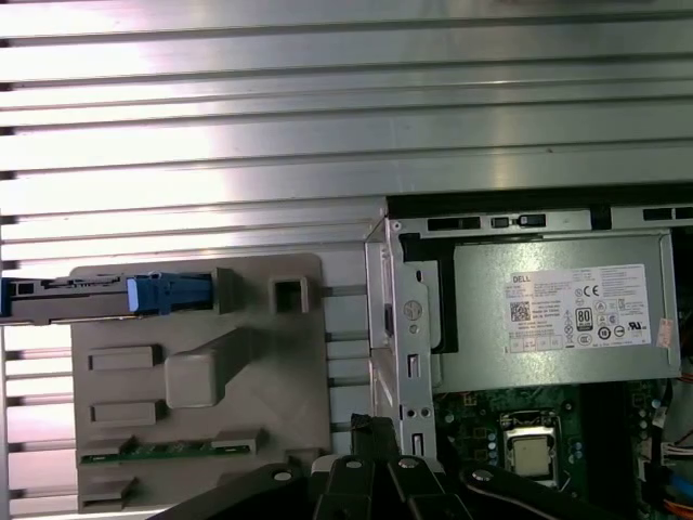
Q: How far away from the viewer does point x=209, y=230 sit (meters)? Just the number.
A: 0.38
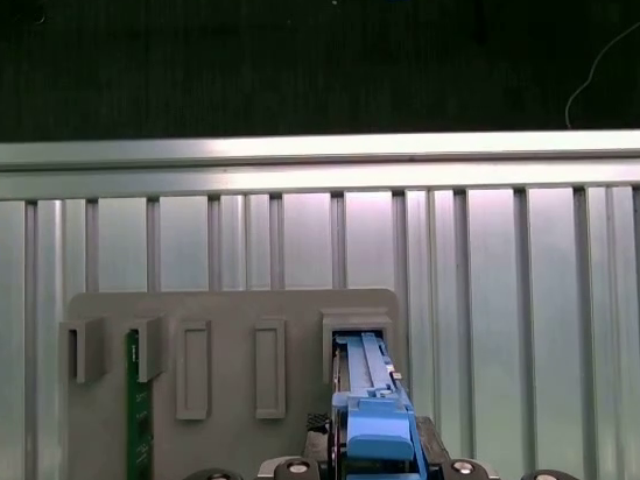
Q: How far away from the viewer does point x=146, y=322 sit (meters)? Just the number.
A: 0.27
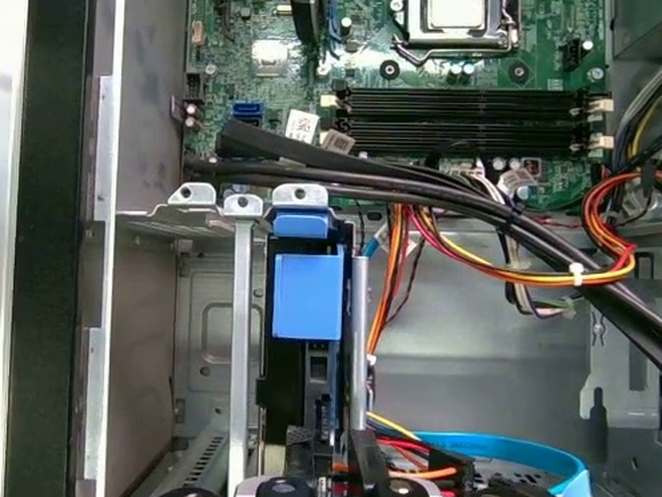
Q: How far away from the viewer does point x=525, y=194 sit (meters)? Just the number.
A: 0.30
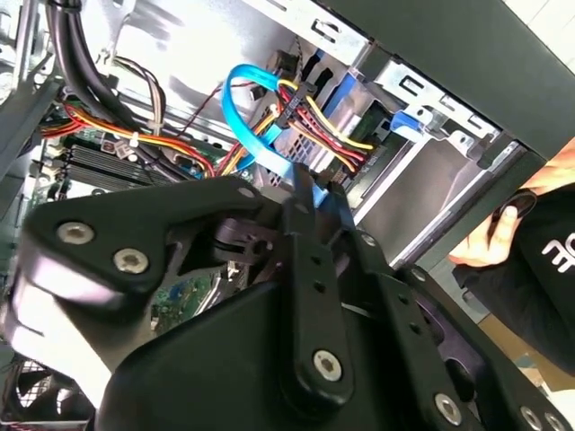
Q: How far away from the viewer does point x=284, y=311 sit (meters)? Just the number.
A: 0.08
